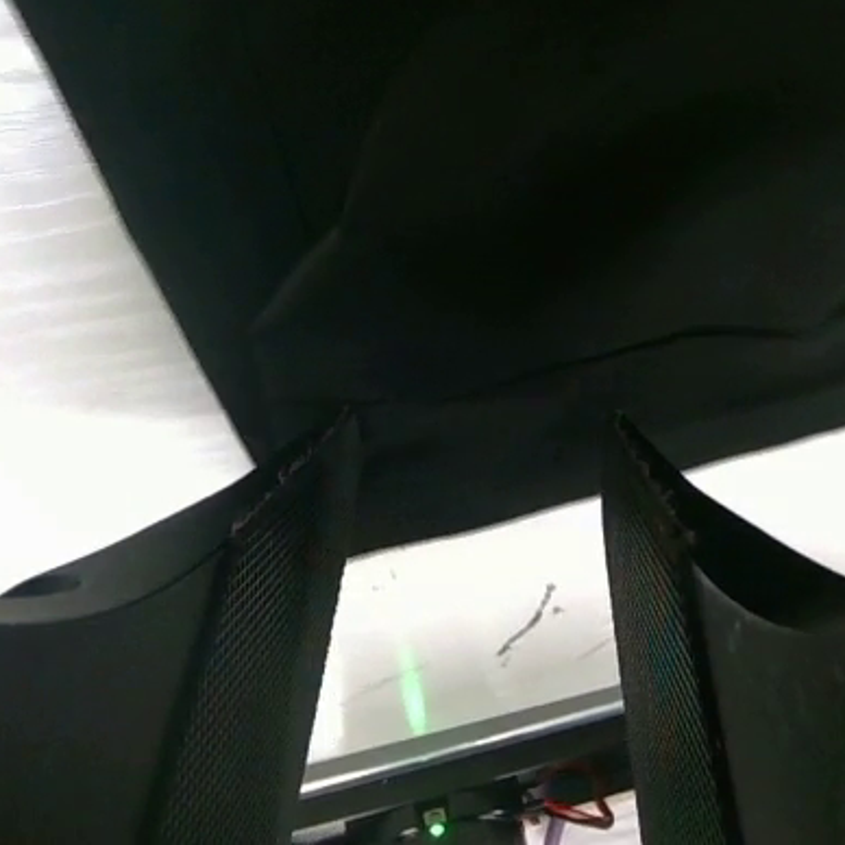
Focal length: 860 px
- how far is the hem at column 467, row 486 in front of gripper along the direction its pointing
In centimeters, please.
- 0.7 cm.
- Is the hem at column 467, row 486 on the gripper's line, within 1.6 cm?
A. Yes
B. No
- B
